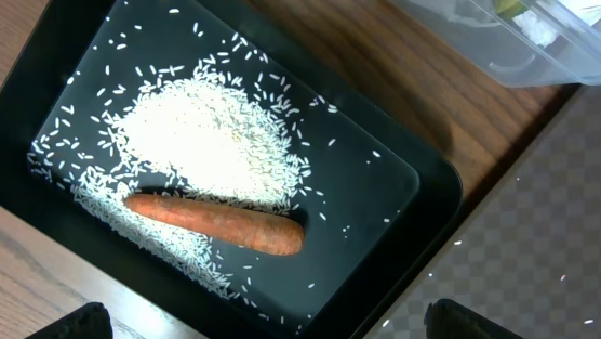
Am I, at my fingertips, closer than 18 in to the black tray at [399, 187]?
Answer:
Yes
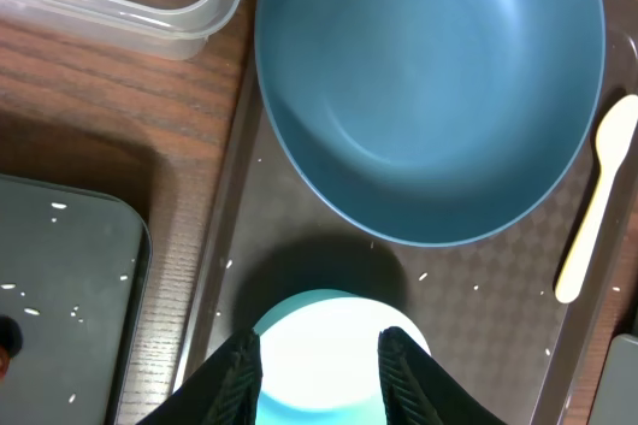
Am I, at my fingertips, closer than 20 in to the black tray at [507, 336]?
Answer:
Yes
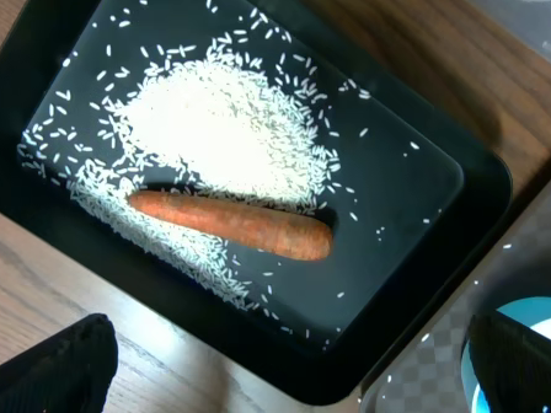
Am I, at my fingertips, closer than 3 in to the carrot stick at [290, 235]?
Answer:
No
